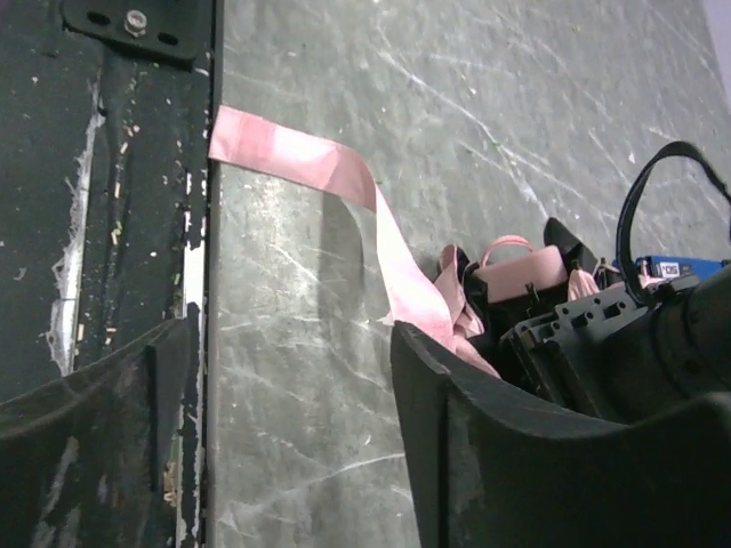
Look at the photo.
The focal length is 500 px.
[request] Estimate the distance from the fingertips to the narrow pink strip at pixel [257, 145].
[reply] The gap between the jaw tips and the narrow pink strip at pixel [257, 145] is about 6.8 inches.
